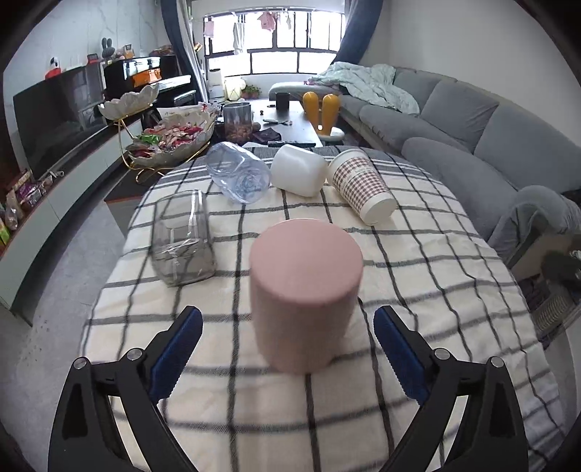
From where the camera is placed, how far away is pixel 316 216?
11.15 inches

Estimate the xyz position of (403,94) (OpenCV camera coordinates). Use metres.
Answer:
(1.031, -1.357, 1.444)

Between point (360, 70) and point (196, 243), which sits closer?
point (196, 243)

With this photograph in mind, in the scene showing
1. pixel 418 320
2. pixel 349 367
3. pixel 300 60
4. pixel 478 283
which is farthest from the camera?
pixel 300 60

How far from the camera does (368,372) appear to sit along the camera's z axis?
15.1 cm

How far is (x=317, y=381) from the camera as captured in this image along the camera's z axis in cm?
14.8

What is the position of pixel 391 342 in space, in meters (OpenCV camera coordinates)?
(0.047, 0.043, 0.087)

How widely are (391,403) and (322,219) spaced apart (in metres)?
0.222

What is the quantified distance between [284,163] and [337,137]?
1.120 m

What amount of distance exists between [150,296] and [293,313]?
17.6 cm

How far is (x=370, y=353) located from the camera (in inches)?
6.38

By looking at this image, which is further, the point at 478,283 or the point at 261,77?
the point at 261,77

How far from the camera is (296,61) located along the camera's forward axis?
3.206 metres

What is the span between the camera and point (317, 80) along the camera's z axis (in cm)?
207.0

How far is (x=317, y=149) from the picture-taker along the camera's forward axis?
0.434m

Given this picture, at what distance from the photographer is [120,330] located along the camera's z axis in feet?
0.537

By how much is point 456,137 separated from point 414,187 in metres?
1.313

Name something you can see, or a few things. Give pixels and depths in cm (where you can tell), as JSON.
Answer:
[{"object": "checked cloth", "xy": [418, 276], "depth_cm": 21.8}, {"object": "pink cup", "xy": [305, 291], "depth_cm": 9.2}, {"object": "plastic bottle", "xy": [238, 174], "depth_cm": 26.7}, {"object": "clear plastic container", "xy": [183, 240]}, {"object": "patterned paper cup", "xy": [360, 185], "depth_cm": 25.4}, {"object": "white tub", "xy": [300, 169], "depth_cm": 27.5}]
